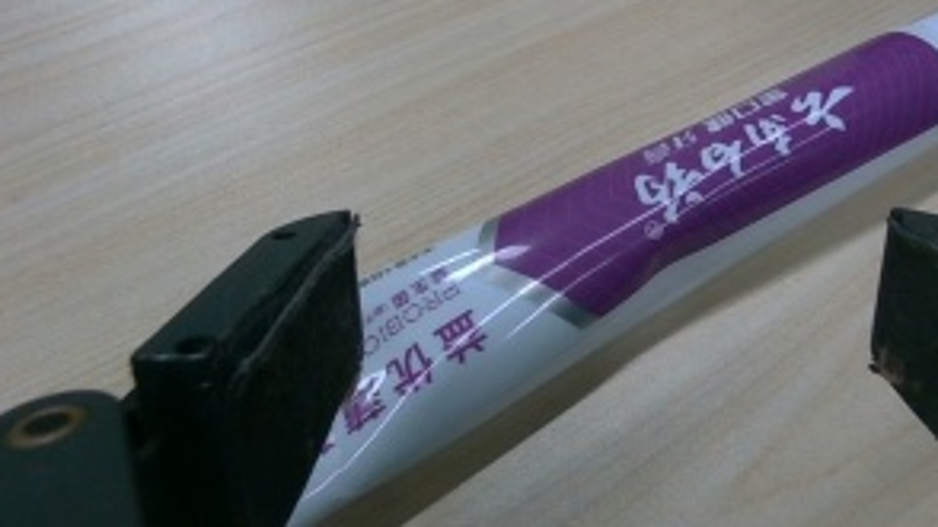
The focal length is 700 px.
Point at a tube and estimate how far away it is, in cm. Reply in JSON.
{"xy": [524, 292], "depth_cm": 12.7}
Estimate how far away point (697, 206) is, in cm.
13.7
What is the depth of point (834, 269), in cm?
15.6
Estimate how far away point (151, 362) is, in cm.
6.2
